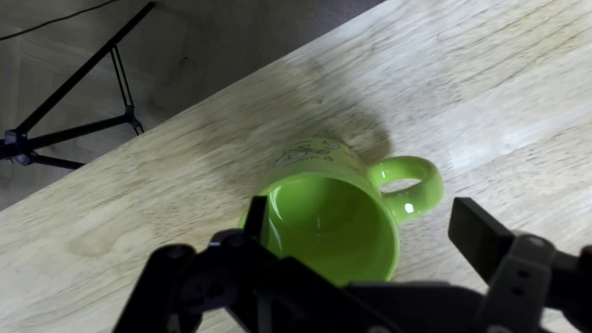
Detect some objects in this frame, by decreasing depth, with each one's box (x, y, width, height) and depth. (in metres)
- black tripod: [0, 2, 155, 167], 0.563 m
- green mug: [257, 138, 186, 148], 0.264 m

